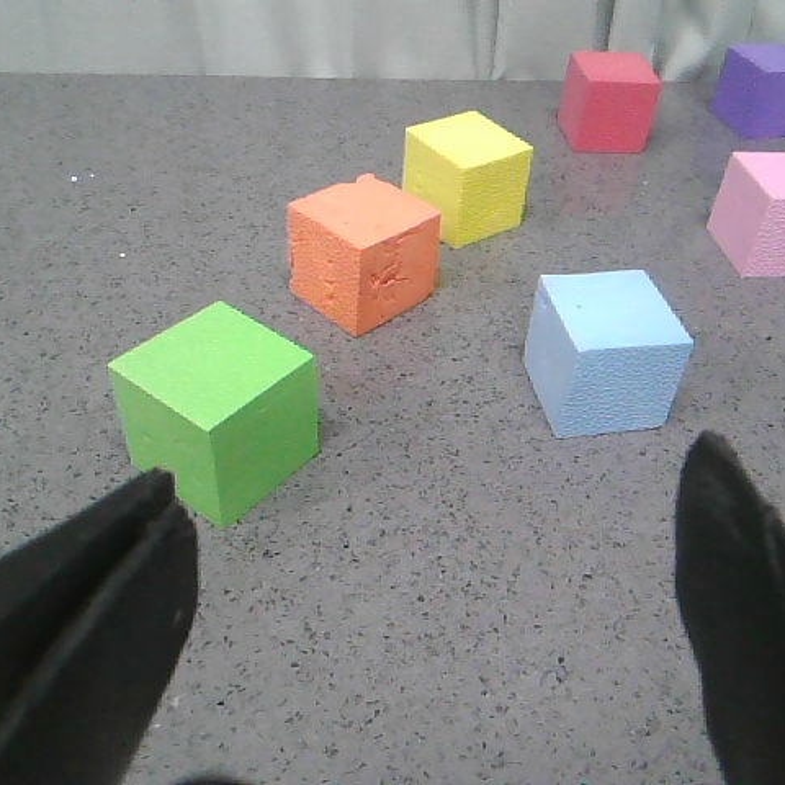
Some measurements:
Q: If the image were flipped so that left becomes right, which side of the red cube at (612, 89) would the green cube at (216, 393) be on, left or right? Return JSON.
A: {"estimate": "right"}
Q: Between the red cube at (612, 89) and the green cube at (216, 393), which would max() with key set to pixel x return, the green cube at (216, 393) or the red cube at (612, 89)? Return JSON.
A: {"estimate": "the red cube"}
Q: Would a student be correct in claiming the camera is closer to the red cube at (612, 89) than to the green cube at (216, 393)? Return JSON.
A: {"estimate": "no"}
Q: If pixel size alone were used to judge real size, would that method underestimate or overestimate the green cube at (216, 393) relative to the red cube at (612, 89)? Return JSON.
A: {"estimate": "overestimate"}
